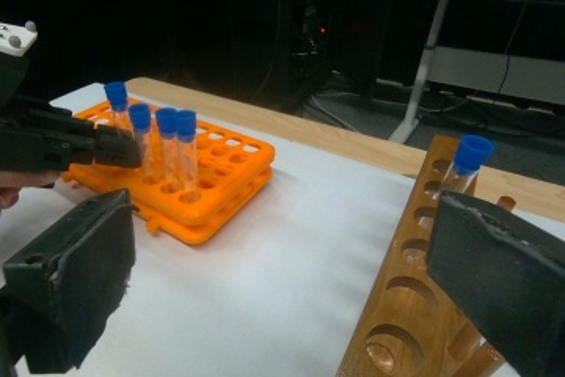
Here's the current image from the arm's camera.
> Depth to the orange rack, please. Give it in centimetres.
32.9 cm or so.
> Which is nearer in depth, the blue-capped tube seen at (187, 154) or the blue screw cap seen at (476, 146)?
The blue screw cap, by the look of it.
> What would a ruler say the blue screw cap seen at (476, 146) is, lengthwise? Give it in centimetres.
Maybe 2.1 cm.
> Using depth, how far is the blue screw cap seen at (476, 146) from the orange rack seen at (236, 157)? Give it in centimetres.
I'd say 19.7 cm.
